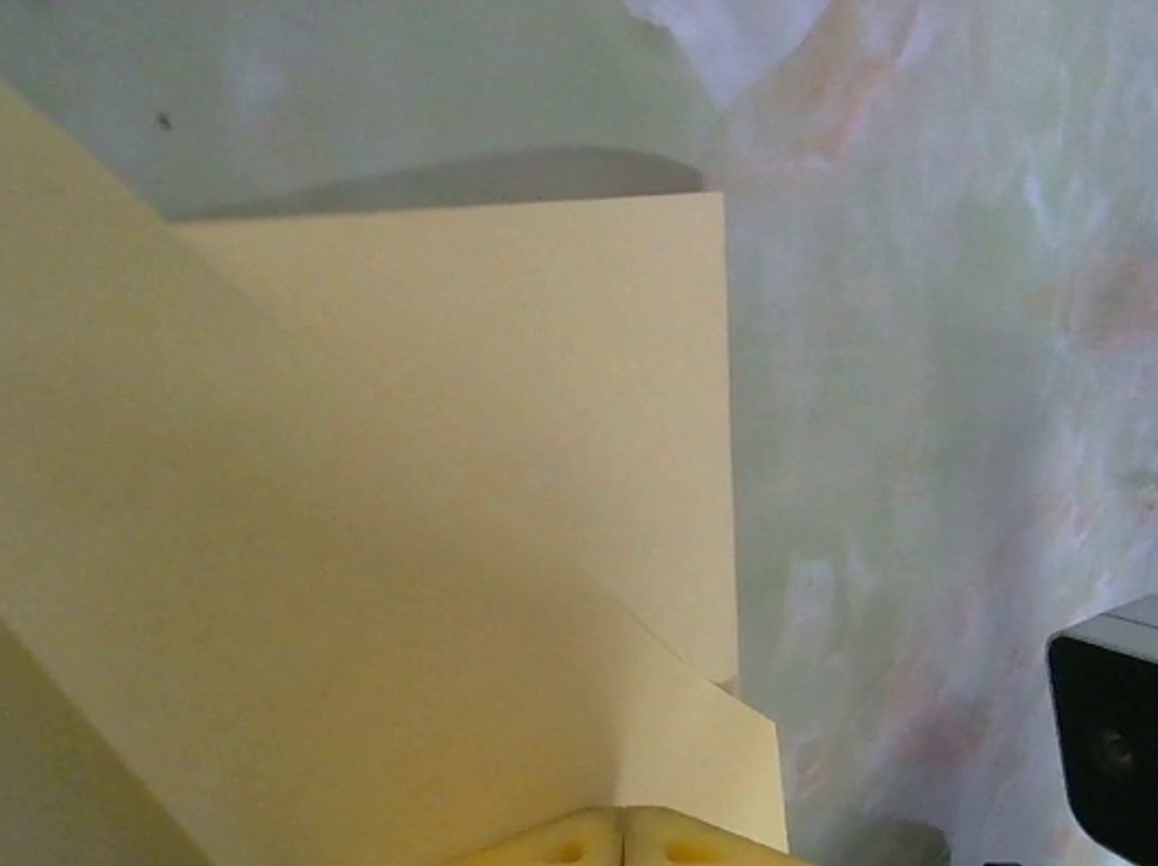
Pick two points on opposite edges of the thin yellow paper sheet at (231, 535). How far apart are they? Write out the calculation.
Real size ≈ 2.9 cm
Opposite edges: (72, 701), (377, 384)
Size in pixels = √((377 - 72)² + (701 - 384)²) = 440 px
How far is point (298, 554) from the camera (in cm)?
6.3
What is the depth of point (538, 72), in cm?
7.4
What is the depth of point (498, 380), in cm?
7.3
